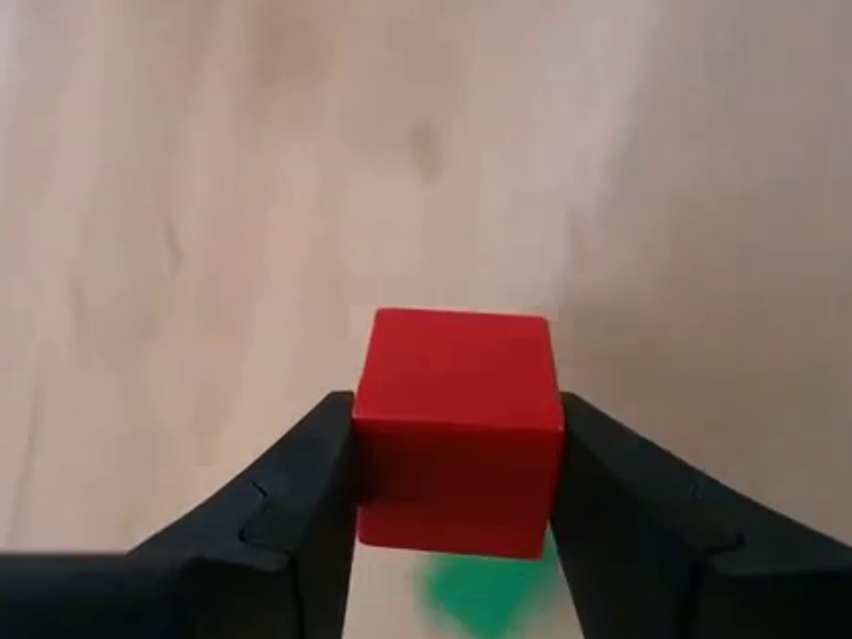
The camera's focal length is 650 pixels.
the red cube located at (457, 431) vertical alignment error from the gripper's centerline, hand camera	1.0 centimeters up
